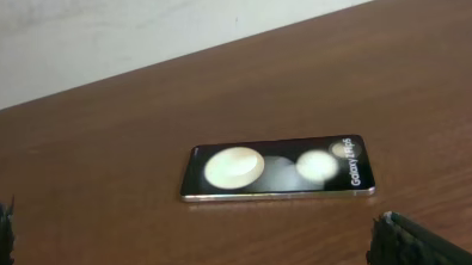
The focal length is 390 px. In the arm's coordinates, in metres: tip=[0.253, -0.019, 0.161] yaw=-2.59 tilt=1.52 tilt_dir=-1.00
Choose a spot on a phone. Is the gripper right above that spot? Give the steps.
Phone: pixel (308, 166)
Spot straight below the gripper: below the image
Gap right in the image ≈ 0.056 m
Gap up in the image ≈ 0.200 m
Image right, in the arm's axes = (cos(yaw), sin(yaw)) = (cos(-2.59), sin(-2.59)) = (-0.852, -0.524)
Image up, in the arm's axes = (-sin(yaw), cos(yaw)) = (0.524, -0.852)
Move = gap right * image right + gap up * image up = 0.056 * (-0.852, -0.524) + 0.200 * (0.524, -0.852) = (0.057, -0.200) m
Goal = tip + move = (0.253, -0.019) + (0.057, -0.200) = (0.310, -0.219) m
Distance to move = sqrt(0.057^2 + (-0.200)^2) = 0.208 m
Lined up (within 0.02 m)? 0.208 >= 0.02, so no
